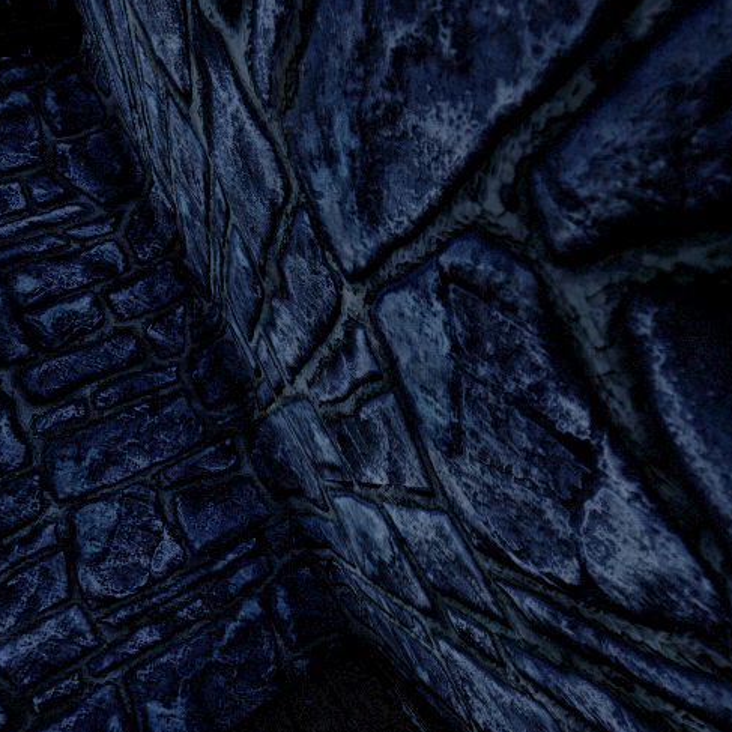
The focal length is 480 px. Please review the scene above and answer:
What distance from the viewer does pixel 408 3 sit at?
763 mm

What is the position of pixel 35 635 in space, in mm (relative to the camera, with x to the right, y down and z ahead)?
(-2469, 2000, 3570)

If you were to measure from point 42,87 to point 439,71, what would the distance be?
17.4ft

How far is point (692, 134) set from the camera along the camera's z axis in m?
0.51

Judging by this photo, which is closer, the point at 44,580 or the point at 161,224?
the point at 44,580

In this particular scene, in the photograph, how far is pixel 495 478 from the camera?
118cm

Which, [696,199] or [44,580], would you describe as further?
[44,580]

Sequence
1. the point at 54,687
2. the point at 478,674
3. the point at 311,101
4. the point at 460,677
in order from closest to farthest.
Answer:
the point at 311,101
the point at 478,674
the point at 460,677
the point at 54,687

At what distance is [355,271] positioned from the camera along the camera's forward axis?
1356 mm

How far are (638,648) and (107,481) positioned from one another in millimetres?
3972

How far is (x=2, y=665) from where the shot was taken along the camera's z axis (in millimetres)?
3476

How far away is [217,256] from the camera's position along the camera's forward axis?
9.89 ft

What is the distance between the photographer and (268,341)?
9.00 feet

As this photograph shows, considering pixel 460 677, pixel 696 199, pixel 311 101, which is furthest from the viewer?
pixel 460 677

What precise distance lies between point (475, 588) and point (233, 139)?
1.80 m

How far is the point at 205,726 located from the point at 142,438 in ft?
7.50

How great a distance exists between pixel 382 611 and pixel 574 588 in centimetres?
228

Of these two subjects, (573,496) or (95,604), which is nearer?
(573,496)

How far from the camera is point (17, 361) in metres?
3.87

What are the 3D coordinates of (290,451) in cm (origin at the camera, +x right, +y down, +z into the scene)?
(-57, 64, 364)

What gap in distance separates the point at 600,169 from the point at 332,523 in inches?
121

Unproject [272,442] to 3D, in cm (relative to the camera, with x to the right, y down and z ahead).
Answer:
(-79, 64, 406)

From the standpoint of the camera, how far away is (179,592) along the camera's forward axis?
12.8 ft
